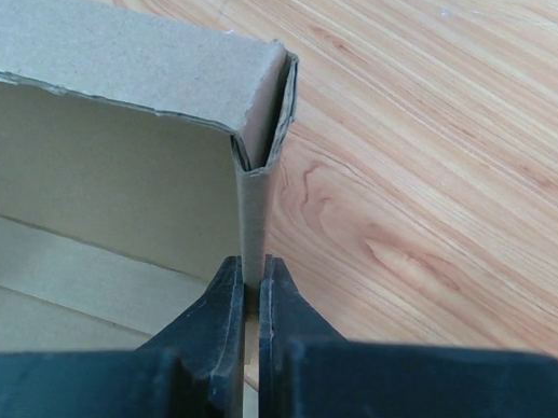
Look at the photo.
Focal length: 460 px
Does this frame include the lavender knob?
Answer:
No.
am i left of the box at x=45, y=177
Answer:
No.
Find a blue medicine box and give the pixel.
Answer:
No blue medicine box in view.
